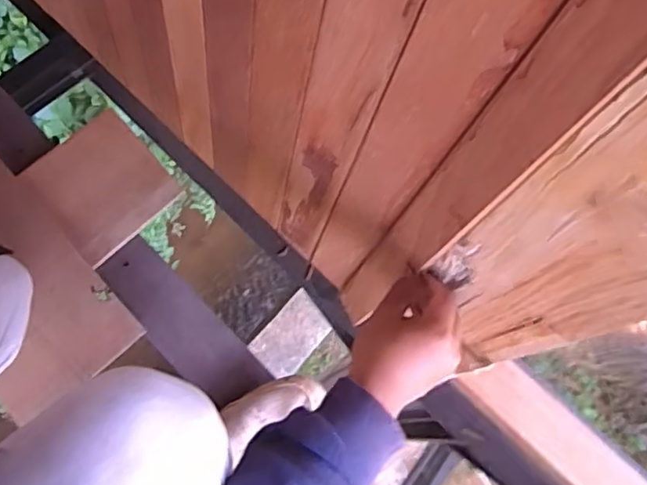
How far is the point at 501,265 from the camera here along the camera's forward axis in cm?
47.6

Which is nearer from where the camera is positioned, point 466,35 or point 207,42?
point 466,35

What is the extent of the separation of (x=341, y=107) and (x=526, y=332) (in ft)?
0.79

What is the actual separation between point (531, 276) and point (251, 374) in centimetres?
45.5

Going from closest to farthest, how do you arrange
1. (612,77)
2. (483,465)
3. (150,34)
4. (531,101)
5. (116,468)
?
(612,77) < (531,101) < (116,468) < (150,34) < (483,465)

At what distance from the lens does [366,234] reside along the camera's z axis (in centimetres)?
64.1

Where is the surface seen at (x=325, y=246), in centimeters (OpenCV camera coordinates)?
(0.0, 0.3, 76.3)

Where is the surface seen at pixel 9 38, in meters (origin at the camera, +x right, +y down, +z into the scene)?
(-1.089, -0.705, 1.854)

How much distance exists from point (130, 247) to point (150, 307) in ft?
0.34

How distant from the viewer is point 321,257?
2.630 ft

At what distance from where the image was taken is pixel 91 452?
36.9 cm

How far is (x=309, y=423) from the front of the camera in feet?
1.60

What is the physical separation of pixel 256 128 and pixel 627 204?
0.41m

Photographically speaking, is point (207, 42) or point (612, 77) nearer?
point (612, 77)

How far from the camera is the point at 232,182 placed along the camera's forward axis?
2.813ft

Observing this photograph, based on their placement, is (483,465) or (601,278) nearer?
(601,278)

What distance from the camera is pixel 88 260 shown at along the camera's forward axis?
82.1 cm

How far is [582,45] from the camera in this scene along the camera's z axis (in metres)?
0.28

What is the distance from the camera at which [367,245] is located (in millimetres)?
659

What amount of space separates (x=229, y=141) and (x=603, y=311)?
0.48m

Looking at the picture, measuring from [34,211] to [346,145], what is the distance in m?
0.56

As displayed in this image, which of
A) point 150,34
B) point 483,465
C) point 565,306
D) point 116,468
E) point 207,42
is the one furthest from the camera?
point 483,465

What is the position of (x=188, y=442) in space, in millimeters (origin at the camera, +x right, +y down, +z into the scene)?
(-92, 132, 400)
